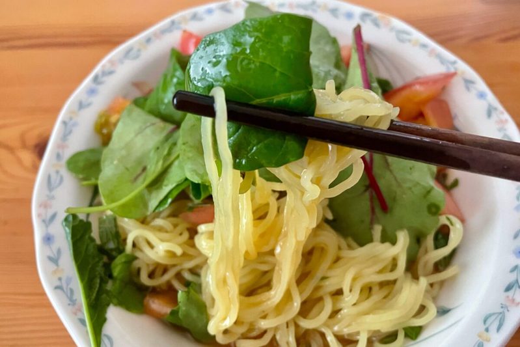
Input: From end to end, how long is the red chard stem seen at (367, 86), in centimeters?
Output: About 8.5 cm
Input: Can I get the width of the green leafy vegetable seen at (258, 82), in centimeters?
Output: About 5.0 cm
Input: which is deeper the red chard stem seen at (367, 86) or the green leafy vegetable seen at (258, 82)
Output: The red chard stem
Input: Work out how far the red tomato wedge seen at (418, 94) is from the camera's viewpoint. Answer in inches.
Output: About 13.4 in
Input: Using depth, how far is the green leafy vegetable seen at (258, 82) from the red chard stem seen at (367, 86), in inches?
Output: About 3.8 in
